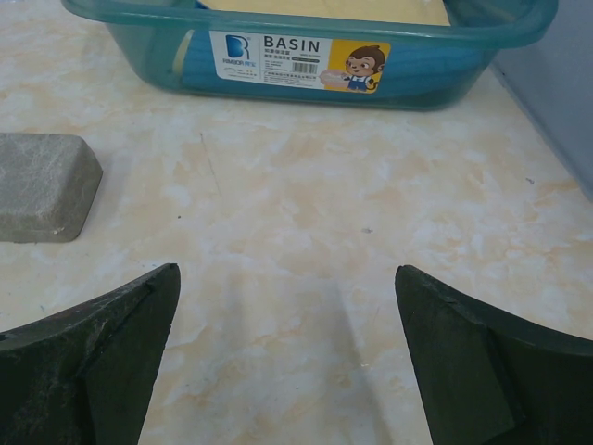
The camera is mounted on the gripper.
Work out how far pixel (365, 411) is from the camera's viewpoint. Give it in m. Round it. 0.19 m
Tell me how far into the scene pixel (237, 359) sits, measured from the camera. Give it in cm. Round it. 20 cm
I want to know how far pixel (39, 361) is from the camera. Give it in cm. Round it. 7 cm
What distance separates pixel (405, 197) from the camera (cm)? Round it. 26 cm
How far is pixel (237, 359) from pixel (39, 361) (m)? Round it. 0.14 m
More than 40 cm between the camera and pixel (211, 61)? no
